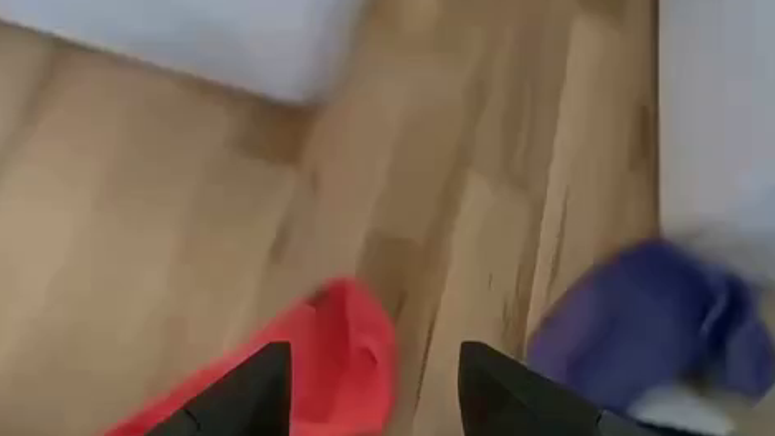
(1) You're looking through the wrist camera. How would you move to aim straight at the red garment @ (314, 370)?
(1) left: 1.8 centimetres / down: 6.1 centimetres
(2) left: 1.8 centimetres / up: 6.1 centimetres
Solution: 1
(2) How far forward of the tool tip is the red garment @ (314, 370), along the tool axis?
(1) 34.5 centimetres
(2) 10.4 centimetres
(3) 19.0 centimetres
Solution: 2
